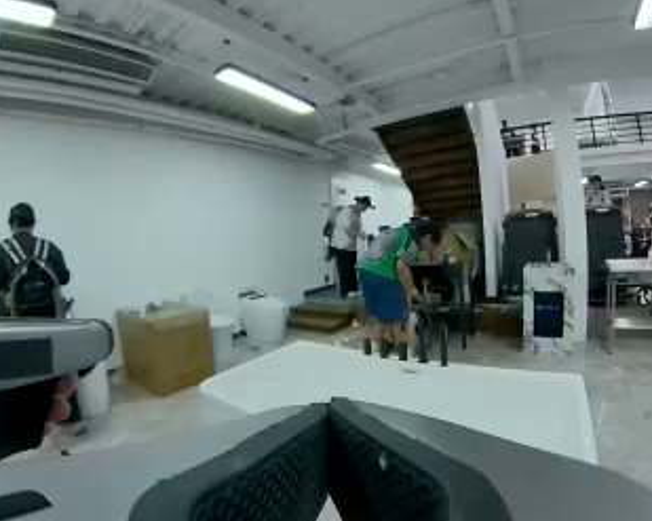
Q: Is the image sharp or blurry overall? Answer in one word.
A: Blurry
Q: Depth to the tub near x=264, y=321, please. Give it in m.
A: approximately 3.7 metres
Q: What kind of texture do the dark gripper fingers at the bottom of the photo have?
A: They have a bumpy, grid-like texture.
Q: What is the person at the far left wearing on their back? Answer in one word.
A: Backpack
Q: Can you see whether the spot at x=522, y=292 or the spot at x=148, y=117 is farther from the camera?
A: the spot at x=522, y=292
